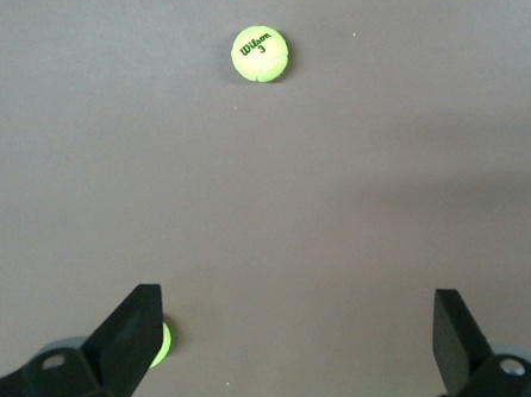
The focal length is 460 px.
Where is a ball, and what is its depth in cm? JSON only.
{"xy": [260, 54], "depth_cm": 54.4}
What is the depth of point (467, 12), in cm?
60.1
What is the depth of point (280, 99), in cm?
61.2
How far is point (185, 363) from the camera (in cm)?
66.2
